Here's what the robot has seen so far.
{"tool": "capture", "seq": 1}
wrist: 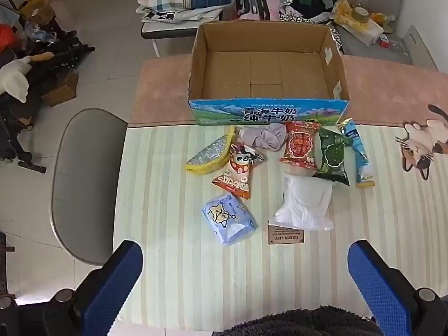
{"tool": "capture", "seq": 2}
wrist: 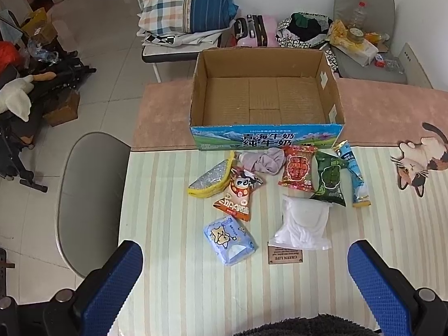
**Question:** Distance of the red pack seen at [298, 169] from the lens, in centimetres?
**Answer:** 54.1

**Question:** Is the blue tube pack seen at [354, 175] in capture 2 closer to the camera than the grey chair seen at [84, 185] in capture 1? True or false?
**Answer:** false

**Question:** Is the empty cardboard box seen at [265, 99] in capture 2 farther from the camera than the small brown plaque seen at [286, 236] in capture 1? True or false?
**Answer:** true

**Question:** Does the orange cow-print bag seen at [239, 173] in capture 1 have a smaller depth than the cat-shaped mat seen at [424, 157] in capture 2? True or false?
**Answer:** true

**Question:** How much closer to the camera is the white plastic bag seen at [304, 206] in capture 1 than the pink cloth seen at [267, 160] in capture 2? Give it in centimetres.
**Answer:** 8.9

